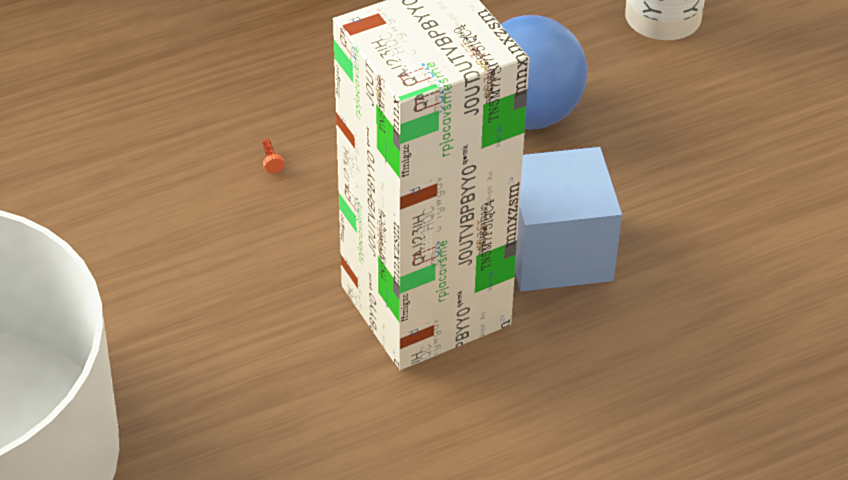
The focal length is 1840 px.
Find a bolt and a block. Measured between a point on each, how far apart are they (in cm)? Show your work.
Bolt: at (272, 158), depth ≈ 106.1 cm
Block: at (566, 220), depth ≈ 97.2 cm
Difference in the image plane ≈ 16.7 cm
Depth difference = 106.1 − 97.2 = 8.9 cm
Distance = √(difference in the image plane² + depth difference²) = √(16.7² + 8.9²) = 18.9 cm
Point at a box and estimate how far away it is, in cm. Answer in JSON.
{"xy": [429, 170], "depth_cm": 87.1}
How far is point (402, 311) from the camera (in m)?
0.935
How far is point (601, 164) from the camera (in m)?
1.002
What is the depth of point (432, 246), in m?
0.911
